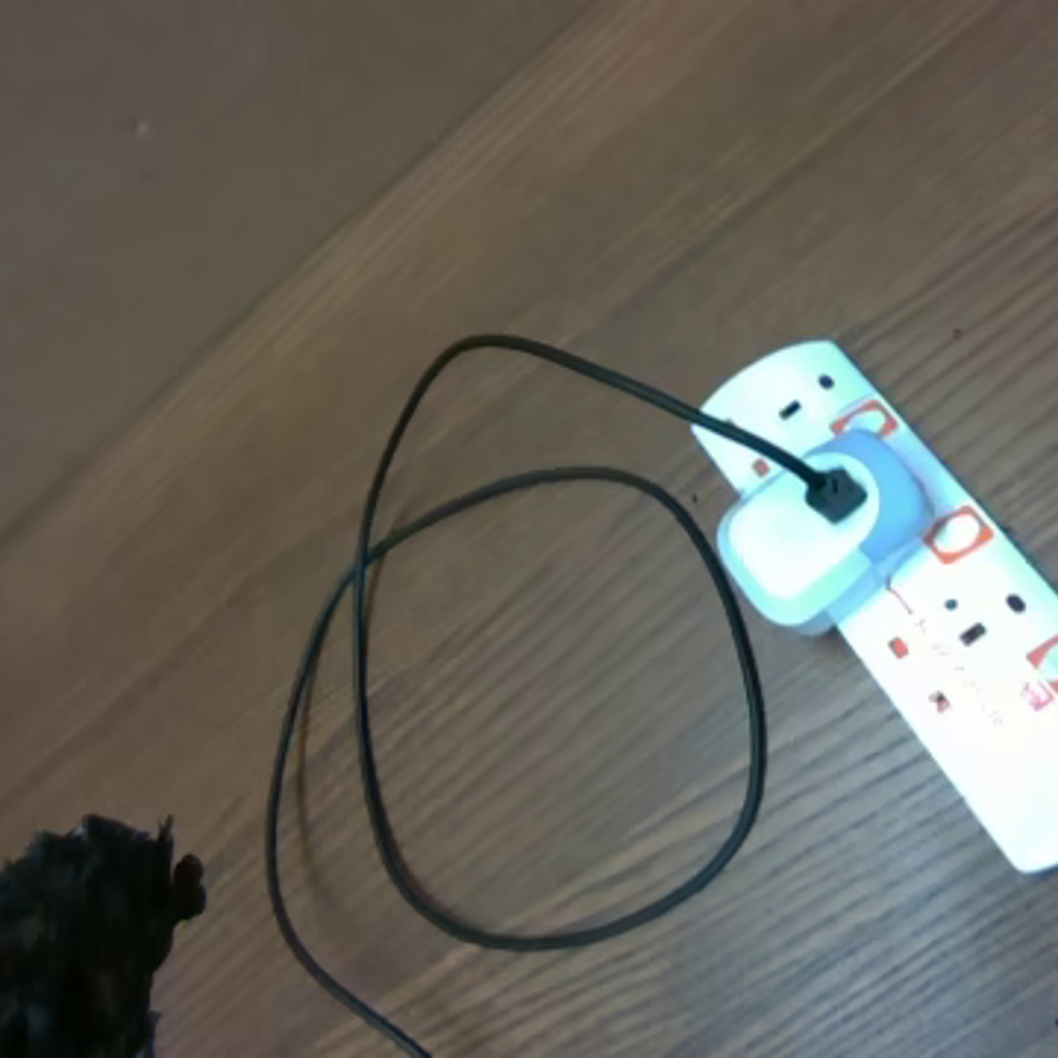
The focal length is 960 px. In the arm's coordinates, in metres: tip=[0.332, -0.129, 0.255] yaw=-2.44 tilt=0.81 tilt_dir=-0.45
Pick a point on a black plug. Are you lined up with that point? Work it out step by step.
Black plug: at (836, 498)
Going straight down, the gripper lands at: (945, 835)
Offset right in the image ~ -0.019 m
Offset up in the image ~ 0.105 m
Image right, in the arm's axes = (cos(yaw), sin(yaw)) = (cos(-2.44), sin(-2.44)) = (-0.764, -0.645)
Image up, in the arm's axes = (-sin(yaw), cos(yaw)) = (0.645, -0.764)
Move = offset right * image right + offset up * image up = -0.019 * (-0.764, -0.645) + 0.105 * (0.645, -0.764) = (0.082, -0.068) m
Goal = tip + move = (0.332, -0.129) + (0.082, -0.068) = (0.414, -0.197) m
Length of the move = sqrt(0.082**2 + (-0.068)**2) = 0.107 m
Lined up (within 0.02 m)? 0.107 >= 0.02, so no
